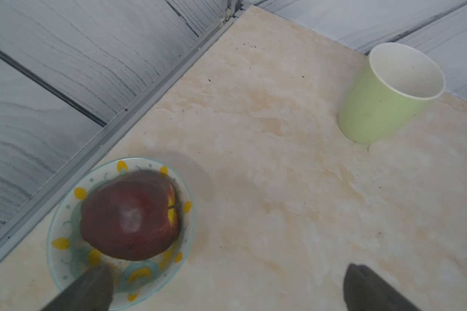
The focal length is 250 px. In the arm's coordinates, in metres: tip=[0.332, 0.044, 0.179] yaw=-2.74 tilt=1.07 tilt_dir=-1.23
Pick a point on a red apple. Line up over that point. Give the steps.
Red apple: at (129, 215)
Where the gripper would land: (200, 293)
Offset right in the picture ≈ -0.060 m
Offset up in the picture ≈ 0.045 m
Picture right, in the arm's axes = (cos(yaw), sin(yaw)) = (cos(-2.74), sin(-2.74)) = (-0.920, -0.391)
Picture up, in the arm's axes = (-sin(yaw), cos(yaw)) = (0.391, -0.920)
Move = offset right · picture right + offset up · picture up = -0.060 · (-0.920, -0.391) + 0.045 · (0.391, -0.920) = (0.073, -0.018) m
Goal = tip + move = (0.332, 0.044) + (0.073, -0.018) = (0.405, 0.026) m
Length of the move = √(0.073² + (-0.018)²) = 0.075 m
Lined up before moving (within 0.02 m)? 0.075 ≥ 0.02, so no
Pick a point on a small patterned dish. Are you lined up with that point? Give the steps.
Small patterned dish: at (64, 265)
Where the gripper would land: (200, 293)
Offset right in the picture ≈ -0.109 m
Offset up in the picture ≈ 0.016 m
Picture right, in the arm's axes = (cos(yaw), sin(yaw)) = (cos(-2.74), sin(-2.74)) = (-0.920, -0.391)
Picture up, in the arm's axes = (-sin(yaw), cos(yaw)) = (0.391, -0.920)
Move = offset right · picture right + offset up · picture up = -0.109 · (-0.920, -0.391) + 0.016 · (0.391, -0.920) = (0.107, 0.028) m
Goal = tip + move = (0.332, 0.044) + (0.107, 0.028) = (0.439, 0.072) m
Length of the move = √(0.107² + 0.028²) = 0.111 m
Lined up (within 0.02 m)? 0.111 ≥ 0.02, so no
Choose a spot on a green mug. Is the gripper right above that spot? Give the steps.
Green mug: at (386, 95)
Where the gripper would land: (200, 293)
Offset right in the picture ≈ 0.176 m
Offset up in the picture ≈ 0.154 m
Picture right, in the arm's axes = (cos(yaw), sin(yaw)) = (cos(-2.74), sin(-2.74)) = (-0.920, -0.391)
Picture up, in the arm's axes = (-sin(yaw), cos(yaw)) = (0.391, -0.920)
Move = offset right · picture right + offset up · picture up = 0.176 · (-0.920, -0.391) + 0.154 · (0.391, -0.920) = (-0.102, -0.210) m
Goal = tip + move = (0.332, 0.044) + (-0.102, -0.210) = (0.230, -0.166) m
Length of the move = √((-0.102)² + (-0.210)²) = 0.233 m
Lined up (within 0.02 m)? 0.233 ≥ 0.02, so no
